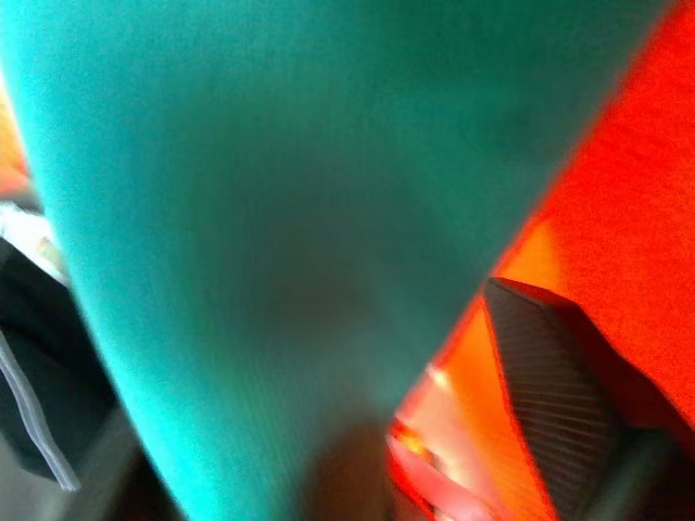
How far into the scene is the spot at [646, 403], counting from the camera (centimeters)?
6.1 cm
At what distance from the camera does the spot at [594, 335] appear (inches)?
2.8 in
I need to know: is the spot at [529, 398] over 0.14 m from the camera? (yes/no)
no
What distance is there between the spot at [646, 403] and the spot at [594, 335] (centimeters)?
1.3 cm
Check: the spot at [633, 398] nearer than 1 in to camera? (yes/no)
no
